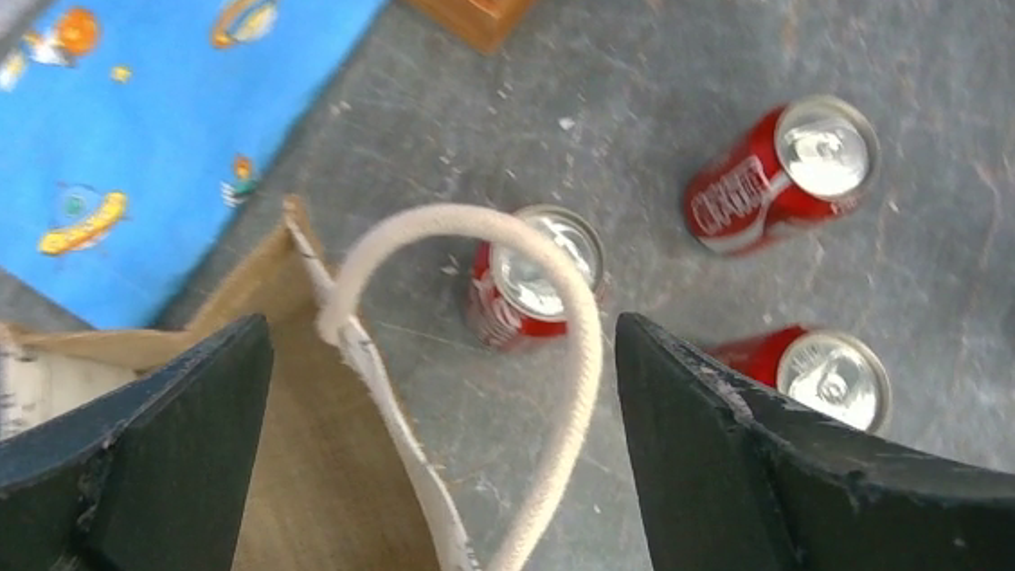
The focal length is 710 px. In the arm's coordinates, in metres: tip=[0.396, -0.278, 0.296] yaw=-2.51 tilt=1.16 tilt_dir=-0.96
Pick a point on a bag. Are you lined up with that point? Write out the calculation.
Bag: pixel (353, 534)
Where the gripper would land if it went straight down: (424, 399)
Error right in the image ≈ -0.040 m
Error up in the image ≈ -0.073 m
Image right, in the arm's axes = (cos(yaw), sin(yaw)) = (cos(-2.51), sin(-2.51)) = (-0.807, -0.590)
Image up, in the arm's axes = (-sin(yaw), cos(yaw)) = (0.590, -0.807)
Move = error right × image right + error up × image up = -0.040 × (-0.807, -0.590) + (-0.073) × (0.590, -0.807) = (-0.011, 0.083) m
Goal = tip + move = (0.396, -0.278) + (-0.011, 0.083) = (0.385, -0.195) m
Distance to move = √((-0.011)² + 0.083²) = 0.084 m
Lined up (within 0.02 m)? 0.084 ≥ 0.02, so no
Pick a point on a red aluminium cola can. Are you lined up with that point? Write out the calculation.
Red aluminium cola can: pixel (825, 370)
Where the gripper would land if it went straight down: (424, 399)
Error right in the image ≈ 0.182 m
Error up in the image ≈ 0.005 m
Image right, in the arm's axes = (cos(yaw), sin(yaw)) = (cos(-2.51), sin(-2.51)) = (-0.807, -0.590)
Image up, in the arm's axes = (-sin(yaw), cos(yaw)) = (0.590, -0.807)
Move = error right × image right + error up × image up = 0.182 × (-0.807, -0.590) + 0.005 × (0.590, -0.807) = (-0.144, -0.111) m
Goal = tip + move = (0.396, -0.278) + (-0.144, -0.111) = (0.252, -0.389) m
Distance to move = √((-0.144)² + (-0.111)²) = 0.182 m
Lined up (within 0.02 m)? 0.182 ≥ 0.02, so no
